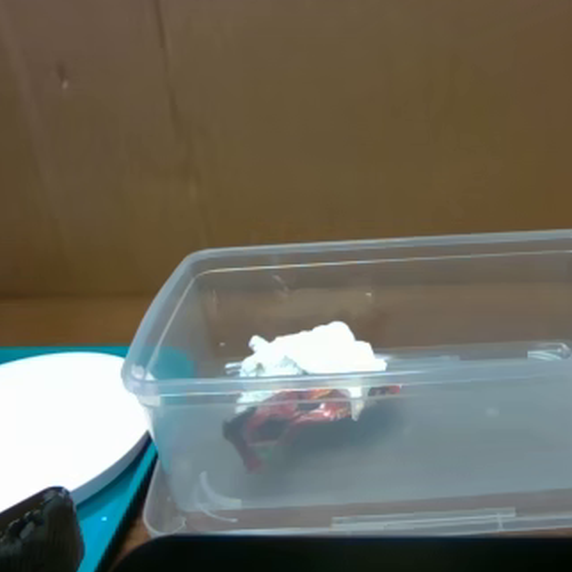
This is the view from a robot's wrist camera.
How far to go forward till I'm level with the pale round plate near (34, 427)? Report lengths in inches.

10.4

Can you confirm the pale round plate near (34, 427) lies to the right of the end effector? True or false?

false

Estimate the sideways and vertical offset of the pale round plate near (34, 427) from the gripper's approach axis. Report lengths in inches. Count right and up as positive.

[-9.0, -6.9]

